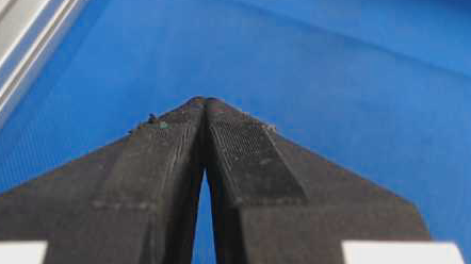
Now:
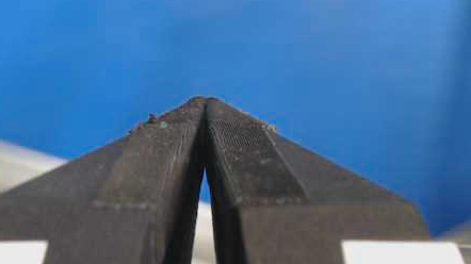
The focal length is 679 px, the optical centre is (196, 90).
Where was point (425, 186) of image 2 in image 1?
out of view
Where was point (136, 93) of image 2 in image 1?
out of view
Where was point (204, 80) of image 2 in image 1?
out of view
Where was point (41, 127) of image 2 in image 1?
out of view
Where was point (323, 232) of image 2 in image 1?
on the gripper
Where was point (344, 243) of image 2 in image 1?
on the gripper
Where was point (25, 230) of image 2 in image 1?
on the gripper
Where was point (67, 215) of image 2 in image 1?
on the gripper
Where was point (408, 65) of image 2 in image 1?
out of view
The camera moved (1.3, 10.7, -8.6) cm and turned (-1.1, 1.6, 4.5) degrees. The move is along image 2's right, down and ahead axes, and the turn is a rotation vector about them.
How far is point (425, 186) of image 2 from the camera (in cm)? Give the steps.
Same point in image 1: out of view, so can't triangulate
Depth by eye ≈ 24.1 cm
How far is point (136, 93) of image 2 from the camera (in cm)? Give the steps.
Same point in image 1: out of view, so can't triangulate
Depth by eye ≈ 26.2 cm
